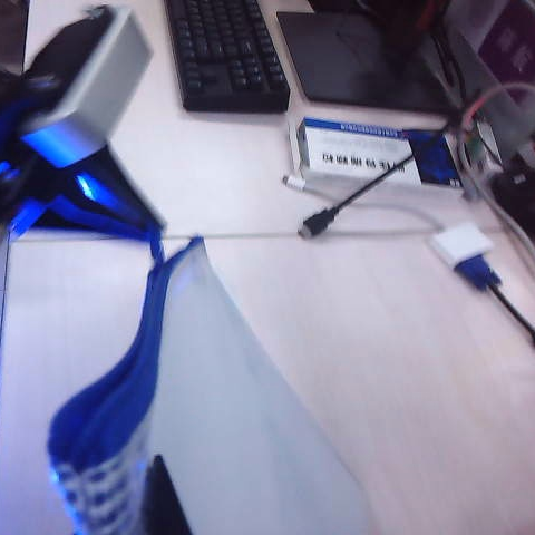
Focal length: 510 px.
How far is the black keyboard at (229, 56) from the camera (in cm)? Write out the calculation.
Actual size ~ 13.3 cm
Opposite edges: (175, 56), (276, 56)
Apparent size = 276 - 175 = 101 px
Distance from the camera = focal length * actual size / apparent size = 510 * 13.3 / 101 = 67.2 cm
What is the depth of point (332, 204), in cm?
57.6
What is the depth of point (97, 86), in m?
0.199
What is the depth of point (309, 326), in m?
0.475
